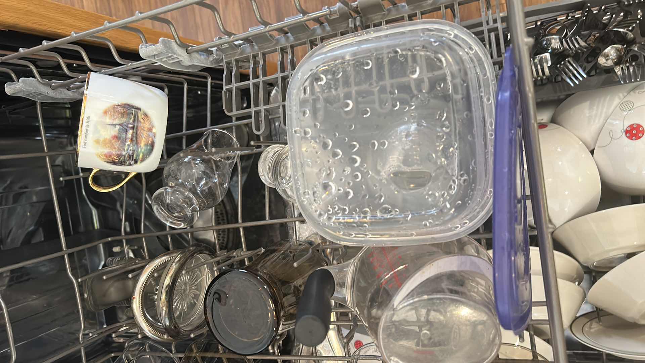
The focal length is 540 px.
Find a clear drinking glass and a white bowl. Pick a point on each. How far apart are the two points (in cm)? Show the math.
Clear drinking glass: at (259, 296), depth: about 48.6 cm
White bowl: at (566, 176), depth: about 58.6 cm
Offset across the image: about 33.8 cm
Depth offset = 58.6 - 48.6 = 10.0 cm
Distance = sqrt(offset across the image^2 + depth offset^2) = sqrt(33.8^2 + 10.0^2) = 35.2 cm
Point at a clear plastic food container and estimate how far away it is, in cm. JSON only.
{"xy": [395, 134], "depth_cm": 42.8}
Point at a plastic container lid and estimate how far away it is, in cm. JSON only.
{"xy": [510, 209], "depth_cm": 32.4}
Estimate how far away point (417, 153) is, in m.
0.421
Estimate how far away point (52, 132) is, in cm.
67.2
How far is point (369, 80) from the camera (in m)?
0.428
